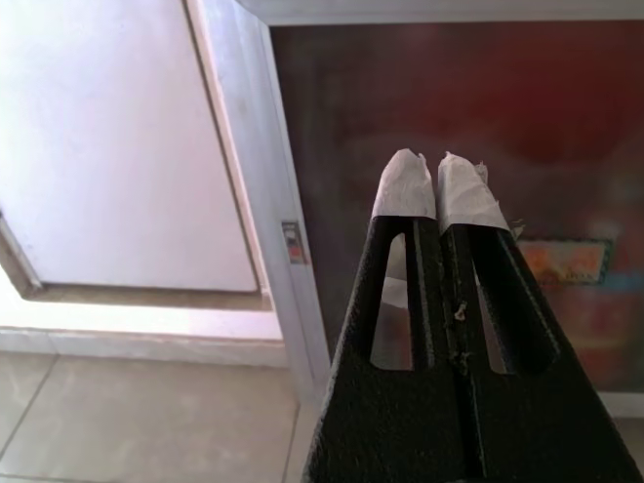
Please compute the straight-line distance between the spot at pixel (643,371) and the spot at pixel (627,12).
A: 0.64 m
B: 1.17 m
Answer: A
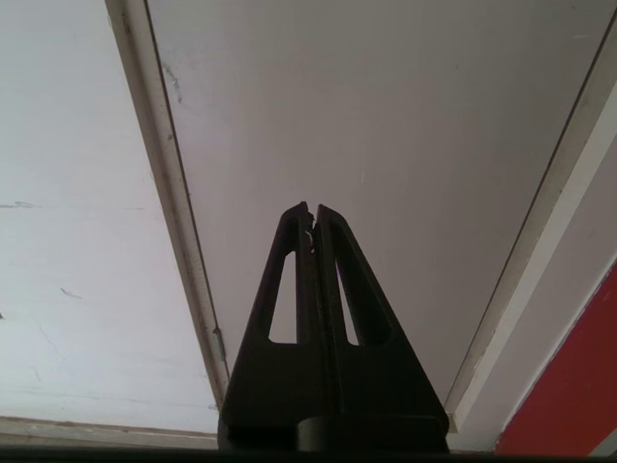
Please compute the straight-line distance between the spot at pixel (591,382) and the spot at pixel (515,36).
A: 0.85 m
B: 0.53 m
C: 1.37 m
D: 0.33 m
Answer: B
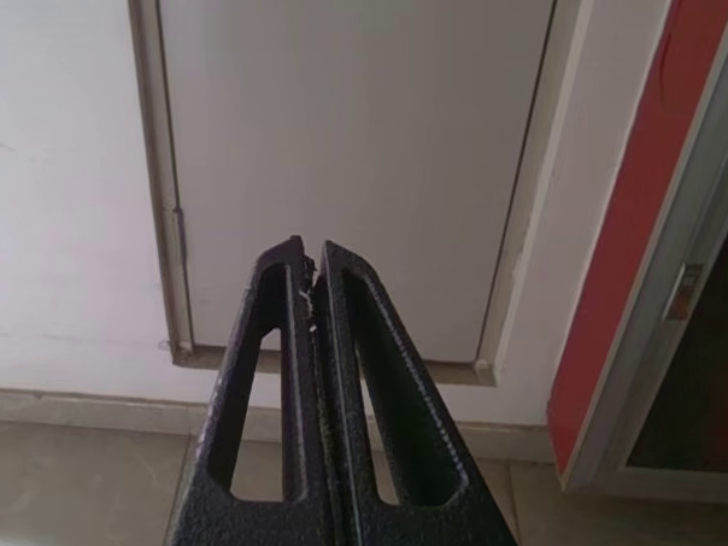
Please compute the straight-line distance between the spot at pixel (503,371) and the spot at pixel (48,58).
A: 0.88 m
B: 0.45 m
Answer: A
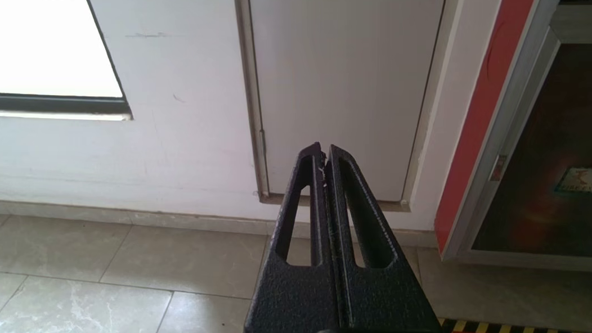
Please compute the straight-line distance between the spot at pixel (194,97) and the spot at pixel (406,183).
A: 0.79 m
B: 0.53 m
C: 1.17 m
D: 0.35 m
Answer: A
